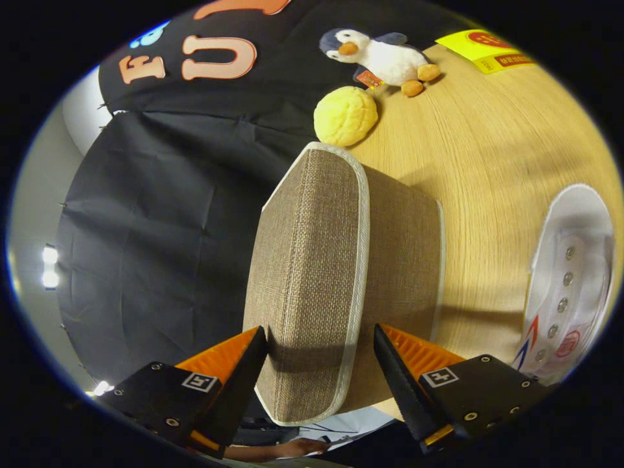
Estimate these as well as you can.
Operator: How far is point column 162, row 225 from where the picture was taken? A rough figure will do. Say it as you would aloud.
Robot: Seventy-eight centimetres
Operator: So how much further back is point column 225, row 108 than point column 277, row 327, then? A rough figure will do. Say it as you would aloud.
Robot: Sixty-four centimetres
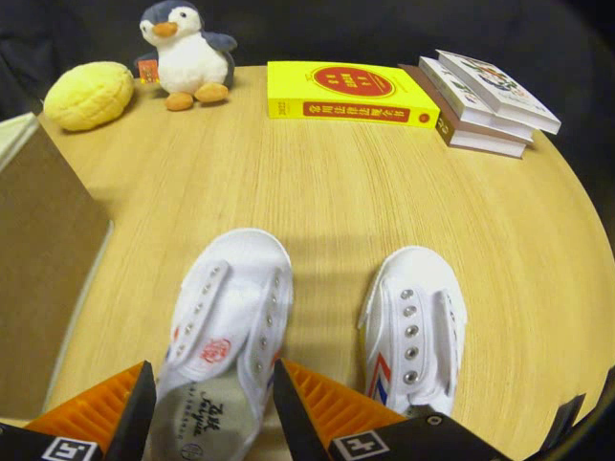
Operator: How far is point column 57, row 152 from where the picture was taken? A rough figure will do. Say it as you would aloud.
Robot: Twenty centimetres
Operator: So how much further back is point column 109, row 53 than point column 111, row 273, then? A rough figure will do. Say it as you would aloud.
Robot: Thirty-four centimetres
